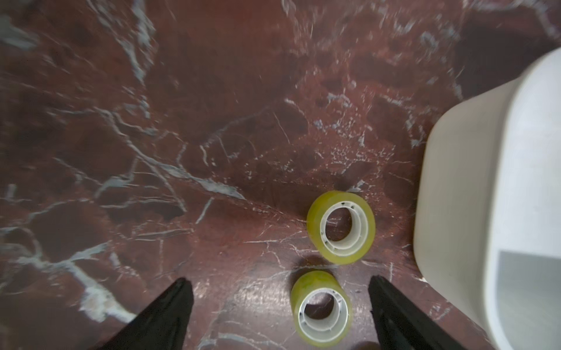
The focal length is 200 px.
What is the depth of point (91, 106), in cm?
13.6
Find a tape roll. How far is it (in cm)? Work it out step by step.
Pixel: (345, 250)
Edge pixels: (314, 245), (369, 206)
Size in the image = √((369 − 314)² + (245 − 206)²) = 67 px
Physical size ≈ 4.6 cm
Distance = focal length × physical size / size in the image = 200 × 4.6 / 67 = 13.7 cm
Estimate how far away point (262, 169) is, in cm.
14.8
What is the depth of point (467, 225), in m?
0.106
